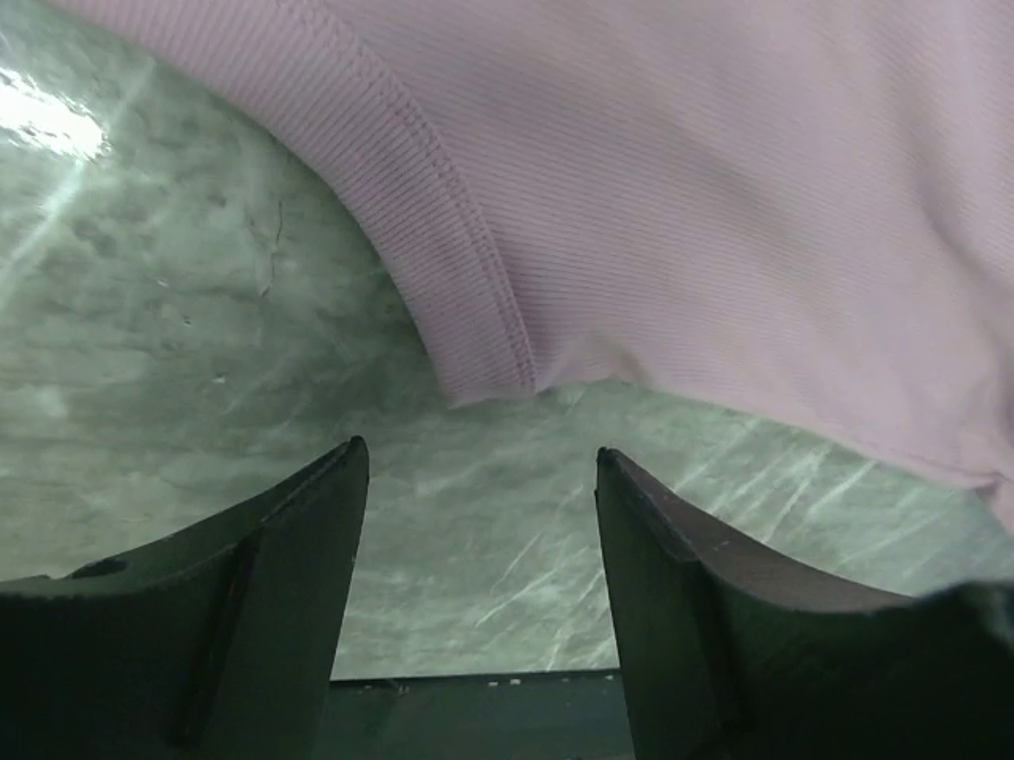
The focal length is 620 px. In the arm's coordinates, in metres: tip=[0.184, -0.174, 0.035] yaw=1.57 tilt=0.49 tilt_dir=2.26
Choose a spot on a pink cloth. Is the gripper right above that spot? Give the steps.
Pink cloth: pixel (740, 205)
Spot straight below the gripper: (445, 395)
Offset right in the picture: about 0.082 m
Offset up in the picture: about 0.047 m
Picture right, in the arm's axes = (cos(yaw), sin(yaw)) = (cos(1.57), sin(1.57)) = (0.001, 1.000)
Picture up, in the arm's axes = (-sin(yaw), cos(yaw)) = (-1.000, 0.001)
Move = offset right * picture right + offset up * picture up = 0.082 * (0.001, 1.000) + 0.047 * (-1.000, 0.001) = (-0.047, 0.082) m
Target = tip + move = (0.184, -0.174) + (-0.047, 0.082) = (0.137, -0.092) m
Length of the move = sqrt((-0.047)^2 + 0.082^2) = 0.095 m
Lined up (within 0.02 m)? 0.095 >= 0.02, so no
